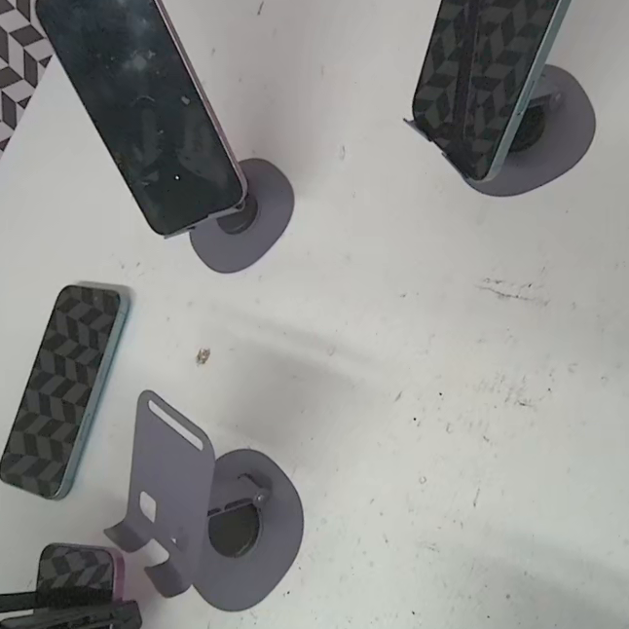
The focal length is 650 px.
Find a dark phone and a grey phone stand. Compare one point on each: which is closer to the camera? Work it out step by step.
Dark phone: at (42, 454), depth ≈ 46.8 cm
Grey phone stand: at (191, 519), depth ≈ 31.5 cm
Depths: 31.5 < 46.8
Answer: grey phone stand
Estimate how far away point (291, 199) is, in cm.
45.3
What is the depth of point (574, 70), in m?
0.392
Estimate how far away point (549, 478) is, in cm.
32.3
